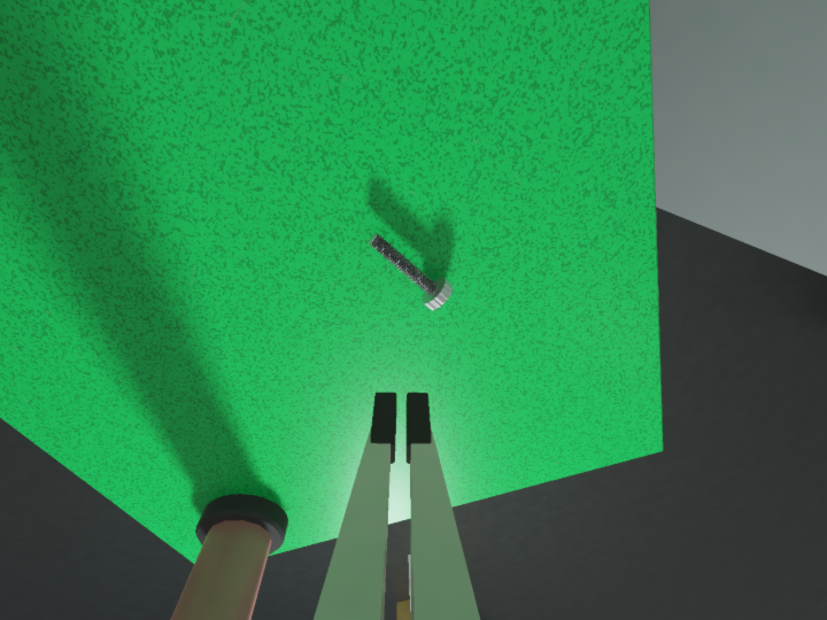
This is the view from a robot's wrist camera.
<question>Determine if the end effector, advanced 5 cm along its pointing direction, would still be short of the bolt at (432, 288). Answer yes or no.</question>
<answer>yes</answer>
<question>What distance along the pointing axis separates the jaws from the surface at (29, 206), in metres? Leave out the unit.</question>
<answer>0.134</answer>
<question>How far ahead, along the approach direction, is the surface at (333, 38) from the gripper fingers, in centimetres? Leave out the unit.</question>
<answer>13.8</answer>
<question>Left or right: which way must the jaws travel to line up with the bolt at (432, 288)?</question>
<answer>right</answer>
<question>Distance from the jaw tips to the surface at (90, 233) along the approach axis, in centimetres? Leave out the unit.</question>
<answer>13.5</answer>
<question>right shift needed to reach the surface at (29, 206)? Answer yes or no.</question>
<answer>no</answer>
